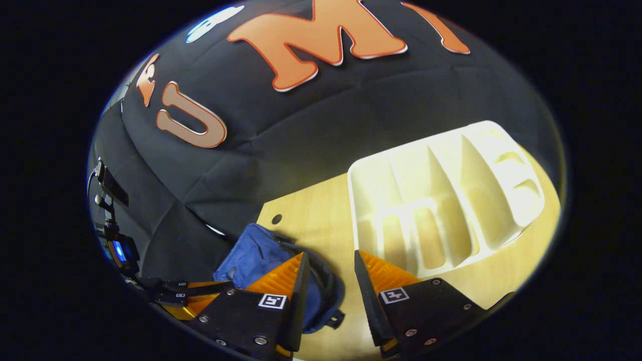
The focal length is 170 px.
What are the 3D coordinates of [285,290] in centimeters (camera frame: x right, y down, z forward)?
(-2.3, 7.7, 8.0)

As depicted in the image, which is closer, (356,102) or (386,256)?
(386,256)

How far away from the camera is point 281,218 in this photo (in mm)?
601

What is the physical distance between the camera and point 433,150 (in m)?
0.248

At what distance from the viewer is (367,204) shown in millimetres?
323

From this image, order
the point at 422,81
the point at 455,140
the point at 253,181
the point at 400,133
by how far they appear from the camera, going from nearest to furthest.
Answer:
1. the point at 455,140
2. the point at 422,81
3. the point at 400,133
4. the point at 253,181

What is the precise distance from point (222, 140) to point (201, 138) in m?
0.093

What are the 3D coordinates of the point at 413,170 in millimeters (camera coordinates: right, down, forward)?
(190, -33, 291)

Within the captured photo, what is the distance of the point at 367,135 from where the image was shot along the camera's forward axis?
1.508 feet

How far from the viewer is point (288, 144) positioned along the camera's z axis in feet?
1.579

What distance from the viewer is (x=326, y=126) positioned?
0.430m

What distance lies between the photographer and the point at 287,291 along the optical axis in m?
0.078

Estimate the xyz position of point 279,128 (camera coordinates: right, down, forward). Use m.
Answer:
(-0.121, -0.184, 0.429)

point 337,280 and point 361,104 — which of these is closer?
point 337,280

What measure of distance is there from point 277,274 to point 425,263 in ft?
0.916

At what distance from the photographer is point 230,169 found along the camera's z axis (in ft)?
1.831

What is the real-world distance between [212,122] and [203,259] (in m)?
0.820

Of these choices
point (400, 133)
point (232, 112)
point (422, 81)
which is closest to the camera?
point (422, 81)

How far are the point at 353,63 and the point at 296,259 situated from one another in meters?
0.433

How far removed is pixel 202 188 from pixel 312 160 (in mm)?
525

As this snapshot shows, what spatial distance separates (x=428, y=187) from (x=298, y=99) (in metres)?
0.402

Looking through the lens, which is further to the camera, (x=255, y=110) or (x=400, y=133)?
(x=400, y=133)

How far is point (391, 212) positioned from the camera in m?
0.362
